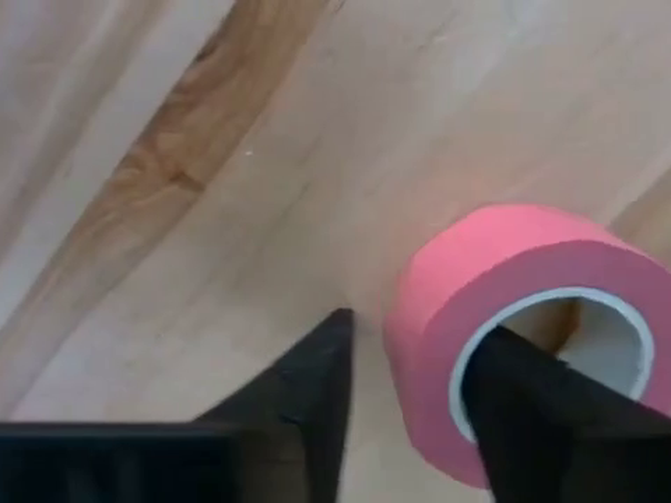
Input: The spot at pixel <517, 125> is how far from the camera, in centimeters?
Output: 9.5
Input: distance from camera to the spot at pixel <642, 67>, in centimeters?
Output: 9.4
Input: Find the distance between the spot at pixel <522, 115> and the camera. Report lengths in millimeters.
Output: 94
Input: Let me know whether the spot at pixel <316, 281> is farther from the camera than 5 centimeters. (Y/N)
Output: Y.
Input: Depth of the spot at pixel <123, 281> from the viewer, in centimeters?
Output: 9.7
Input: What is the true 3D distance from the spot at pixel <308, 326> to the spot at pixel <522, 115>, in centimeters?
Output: 6.7
